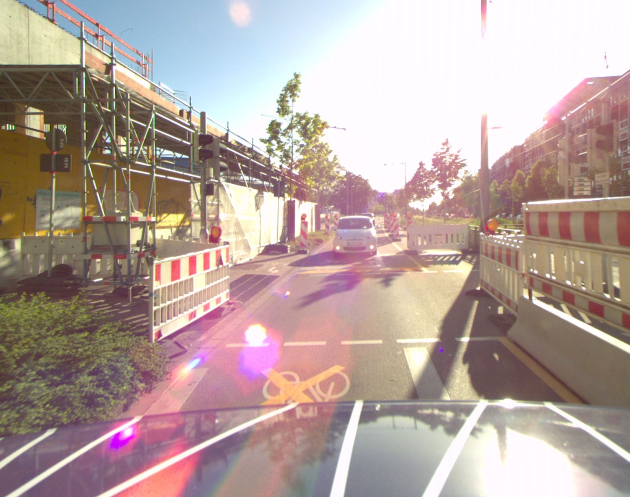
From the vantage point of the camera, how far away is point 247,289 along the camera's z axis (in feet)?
28.0

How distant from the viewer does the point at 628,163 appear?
43136 mm

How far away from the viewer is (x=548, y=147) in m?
69.8

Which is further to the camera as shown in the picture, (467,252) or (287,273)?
(467,252)

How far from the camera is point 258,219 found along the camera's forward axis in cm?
1364

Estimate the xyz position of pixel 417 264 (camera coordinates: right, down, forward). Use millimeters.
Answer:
(3356, 491, 11498)

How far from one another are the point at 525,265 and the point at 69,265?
7.80 m

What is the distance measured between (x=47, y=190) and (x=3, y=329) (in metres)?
5.31

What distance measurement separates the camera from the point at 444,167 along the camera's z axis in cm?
2132

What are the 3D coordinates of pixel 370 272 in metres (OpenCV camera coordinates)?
(1.64, 0.65, 10.36)

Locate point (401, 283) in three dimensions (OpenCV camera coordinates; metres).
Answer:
(2.07, 0.80, 8.49)

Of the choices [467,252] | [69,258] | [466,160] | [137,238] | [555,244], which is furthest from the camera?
[466,160]

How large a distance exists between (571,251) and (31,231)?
31.0ft

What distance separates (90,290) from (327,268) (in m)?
6.22

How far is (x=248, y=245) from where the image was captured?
40.4ft

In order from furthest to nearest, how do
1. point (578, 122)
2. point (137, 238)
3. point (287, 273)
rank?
point (578, 122) > point (287, 273) > point (137, 238)

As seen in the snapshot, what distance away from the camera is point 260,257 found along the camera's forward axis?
14150mm

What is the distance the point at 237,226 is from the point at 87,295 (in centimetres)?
436

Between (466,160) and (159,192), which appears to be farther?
(466,160)

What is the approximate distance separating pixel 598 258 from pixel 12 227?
941cm

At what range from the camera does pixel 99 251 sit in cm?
657

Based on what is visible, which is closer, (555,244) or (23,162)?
(555,244)

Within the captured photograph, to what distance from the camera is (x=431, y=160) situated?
884 inches
